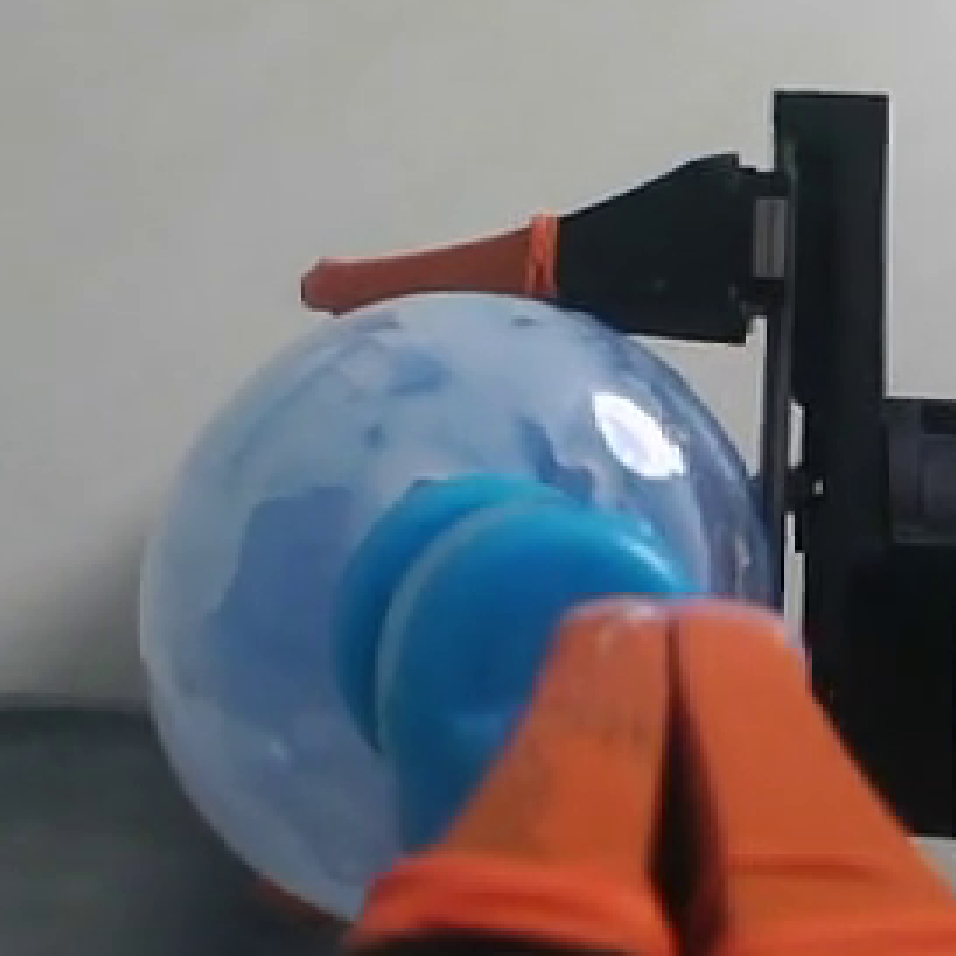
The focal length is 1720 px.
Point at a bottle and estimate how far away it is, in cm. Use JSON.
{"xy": [506, 428], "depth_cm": 22.4}
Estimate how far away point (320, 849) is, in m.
0.222
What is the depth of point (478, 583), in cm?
14.9
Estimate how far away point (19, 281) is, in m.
0.406
